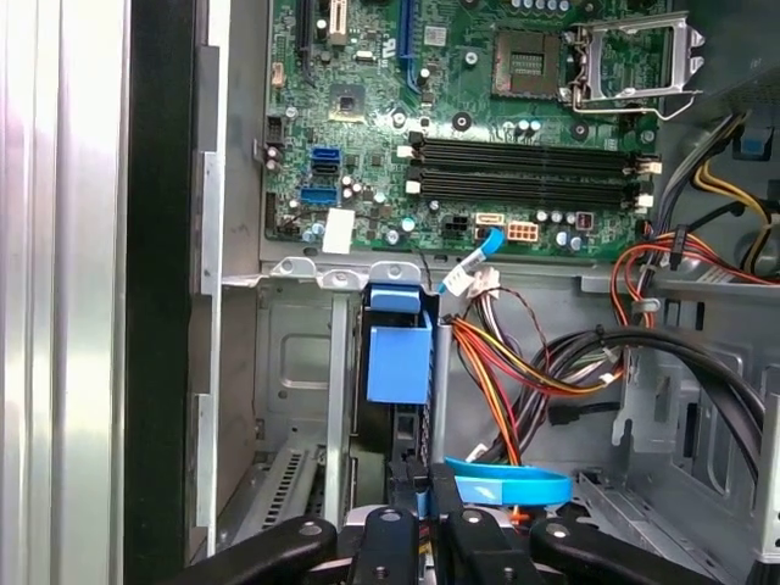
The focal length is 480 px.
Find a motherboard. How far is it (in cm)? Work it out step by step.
Pixel: (421, 116)
Opposite edges: (267, 116), (656, 131)
Span in the image = √((656 − 267)² + (131 − 116)²) = 389 px
Real span ≈ 24.6 cm
Depth = focal length × real span / span in the image = 480 × 24.6 / 389 = 30.4 cm
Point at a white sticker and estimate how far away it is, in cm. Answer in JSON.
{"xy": [336, 240], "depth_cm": 24.3}
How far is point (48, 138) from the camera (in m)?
0.312
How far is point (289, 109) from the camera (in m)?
0.296
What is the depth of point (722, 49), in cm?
26.4
